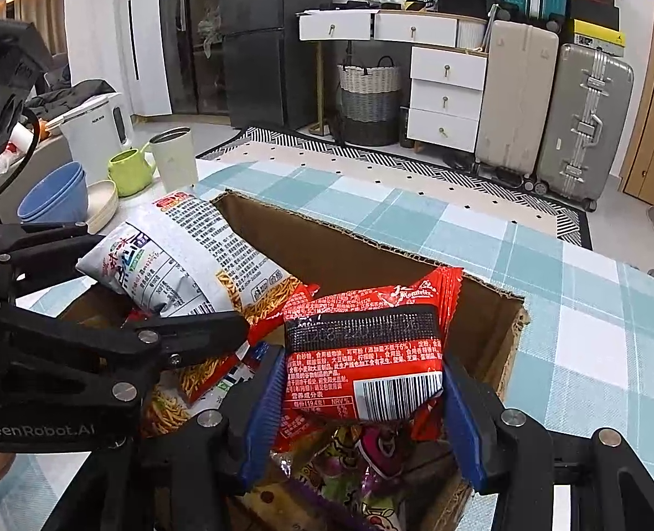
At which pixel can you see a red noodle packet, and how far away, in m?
[368,351], 0.106 m

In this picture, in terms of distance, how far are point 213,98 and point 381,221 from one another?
3000mm

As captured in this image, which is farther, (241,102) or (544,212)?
(241,102)

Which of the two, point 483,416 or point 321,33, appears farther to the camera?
point 321,33

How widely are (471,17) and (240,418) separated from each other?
1.85 meters

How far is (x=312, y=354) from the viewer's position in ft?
0.36

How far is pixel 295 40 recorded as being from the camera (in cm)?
194.5

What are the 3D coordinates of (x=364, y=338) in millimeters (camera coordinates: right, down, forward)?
(12, 24, 109)

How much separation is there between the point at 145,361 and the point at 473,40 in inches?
72.48

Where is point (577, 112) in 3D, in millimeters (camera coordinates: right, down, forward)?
(1134, -724, 1140)

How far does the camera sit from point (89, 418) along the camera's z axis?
6.9 centimetres

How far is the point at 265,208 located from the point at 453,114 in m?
1.71

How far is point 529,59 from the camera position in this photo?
3.768 ft

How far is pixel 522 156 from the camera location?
1462mm

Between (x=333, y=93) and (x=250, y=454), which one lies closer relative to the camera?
(x=250, y=454)

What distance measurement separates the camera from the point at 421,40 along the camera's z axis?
1435 millimetres

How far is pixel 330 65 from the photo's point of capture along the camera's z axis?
2.12m

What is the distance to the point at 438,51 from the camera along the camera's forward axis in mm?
1414
